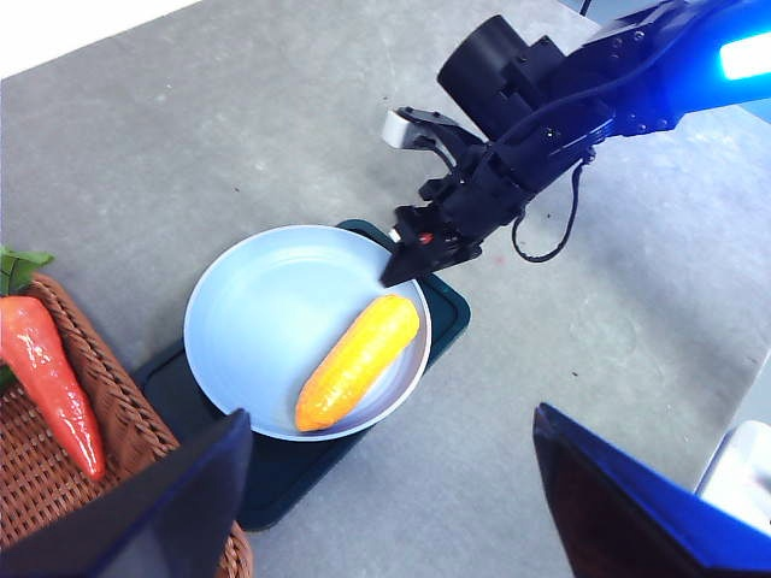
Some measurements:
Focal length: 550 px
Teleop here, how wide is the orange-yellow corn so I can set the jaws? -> Close to 0.045 meters.
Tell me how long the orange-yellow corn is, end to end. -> I'd guess 0.142 meters.
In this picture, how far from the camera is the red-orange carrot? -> I'd say 0.380 meters.
